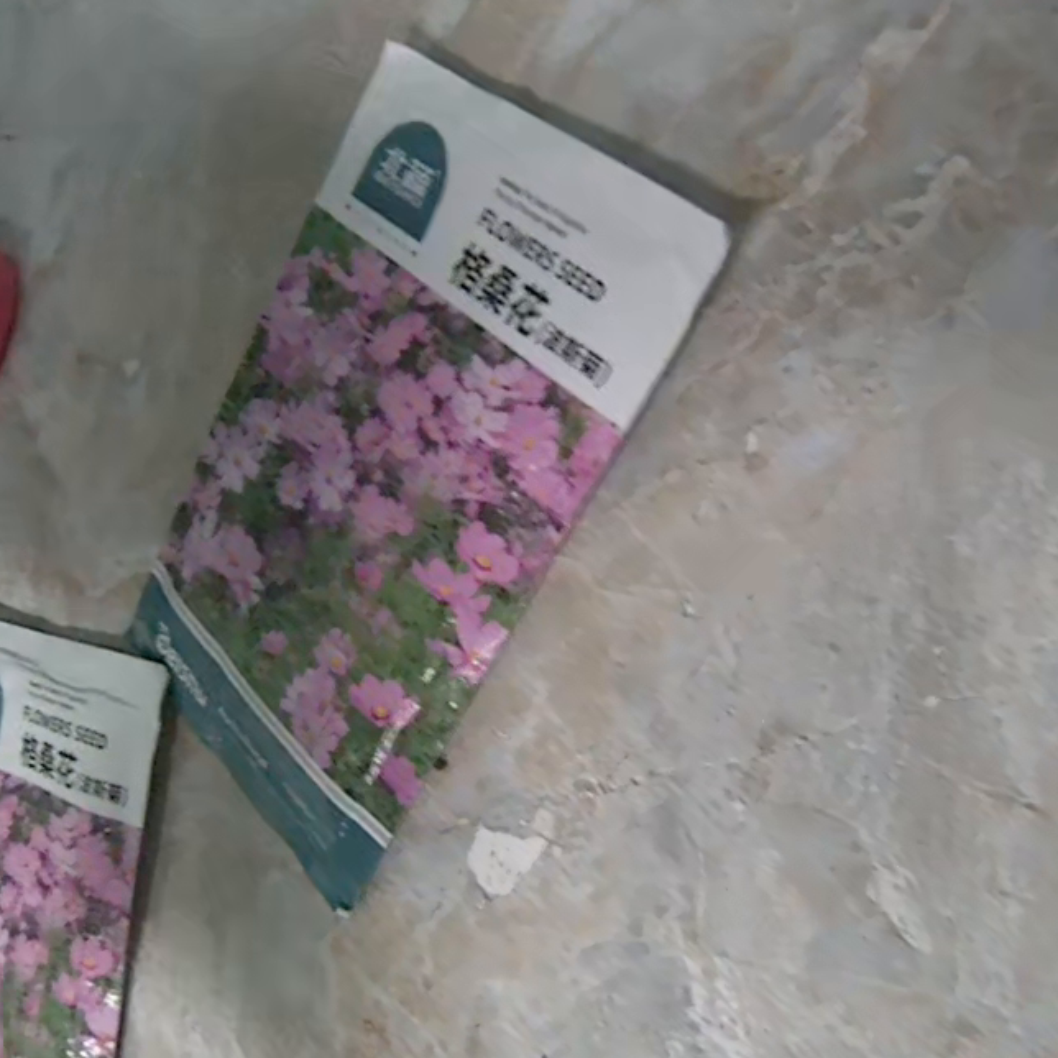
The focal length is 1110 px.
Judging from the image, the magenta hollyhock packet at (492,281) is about 16.7cm long.
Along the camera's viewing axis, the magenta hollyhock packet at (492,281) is 25.9cm out.
